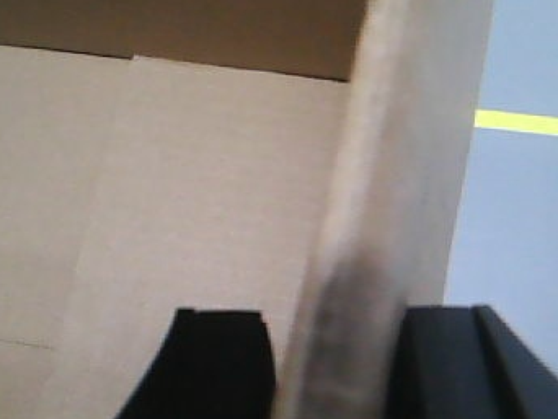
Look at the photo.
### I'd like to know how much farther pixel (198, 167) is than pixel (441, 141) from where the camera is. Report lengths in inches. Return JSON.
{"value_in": 7.3}

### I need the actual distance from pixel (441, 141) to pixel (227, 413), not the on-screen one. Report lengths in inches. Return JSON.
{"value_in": 2.5}

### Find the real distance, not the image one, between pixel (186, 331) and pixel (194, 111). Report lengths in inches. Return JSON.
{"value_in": 9.1}

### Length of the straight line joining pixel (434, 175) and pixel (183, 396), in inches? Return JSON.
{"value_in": 2.2}

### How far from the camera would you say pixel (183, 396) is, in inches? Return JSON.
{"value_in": 3.7}

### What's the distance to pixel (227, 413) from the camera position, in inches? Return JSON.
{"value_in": 3.6}

